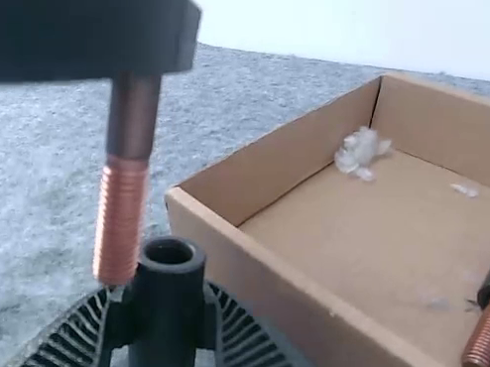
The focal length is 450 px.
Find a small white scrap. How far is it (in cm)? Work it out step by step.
Pixel: (363, 145)
Edges: (350, 173), (374, 130)
Size in pixels = √((374 − 350)² + (173 − 130)²) = 49 px
Physical size ≈ 2.7 cm
Distance = focal length × physical size ÷ size in pixels = 450 × 2.7 ÷ 49 = 24.8 cm
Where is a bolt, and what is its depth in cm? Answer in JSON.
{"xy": [480, 355], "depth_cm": 13.8}
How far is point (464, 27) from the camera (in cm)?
34.0
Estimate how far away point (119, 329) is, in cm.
11.4
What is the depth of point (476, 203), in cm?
20.8
